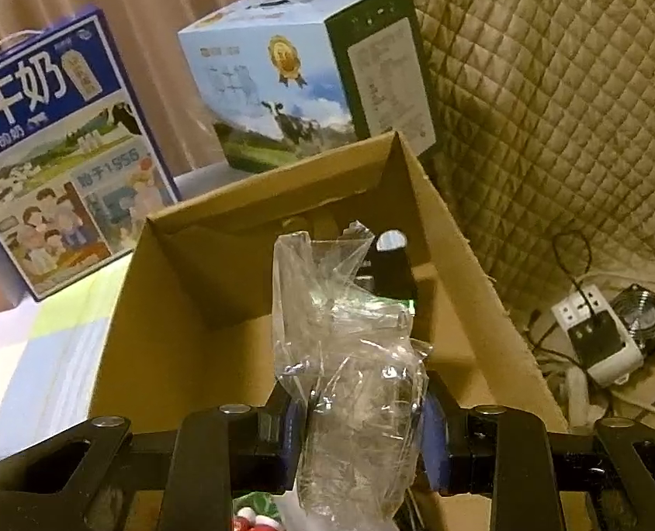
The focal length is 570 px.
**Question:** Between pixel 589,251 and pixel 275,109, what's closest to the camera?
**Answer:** Pixel 275,109.

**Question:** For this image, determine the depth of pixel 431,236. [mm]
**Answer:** 436 mm.

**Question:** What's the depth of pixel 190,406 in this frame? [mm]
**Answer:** 418 mm.

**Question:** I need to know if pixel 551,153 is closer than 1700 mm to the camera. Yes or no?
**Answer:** Yes.

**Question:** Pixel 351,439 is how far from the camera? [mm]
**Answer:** 123 mm.

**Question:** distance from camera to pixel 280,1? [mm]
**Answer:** 623 mm.

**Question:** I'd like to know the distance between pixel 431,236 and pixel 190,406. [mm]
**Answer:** 222 mm.

